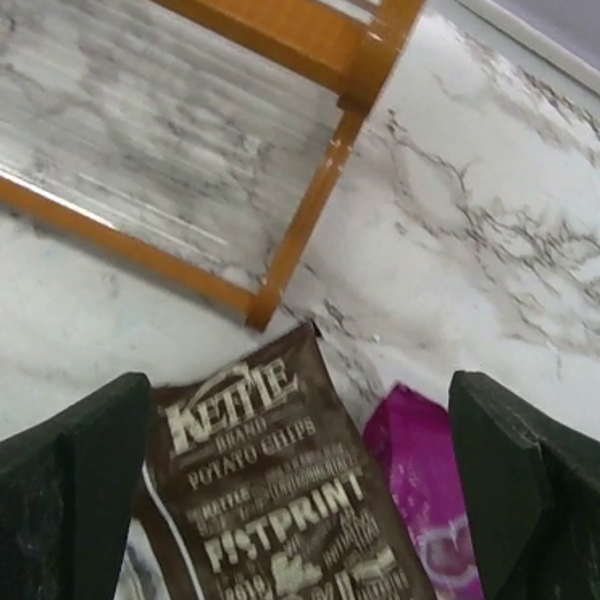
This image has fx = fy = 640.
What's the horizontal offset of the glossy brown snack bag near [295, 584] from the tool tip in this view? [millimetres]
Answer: 6 millimeters to the left
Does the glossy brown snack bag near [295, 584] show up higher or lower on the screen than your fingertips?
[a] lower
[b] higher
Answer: a
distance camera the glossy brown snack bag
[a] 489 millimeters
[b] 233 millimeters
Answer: b
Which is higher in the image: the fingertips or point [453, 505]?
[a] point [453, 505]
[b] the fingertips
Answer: b
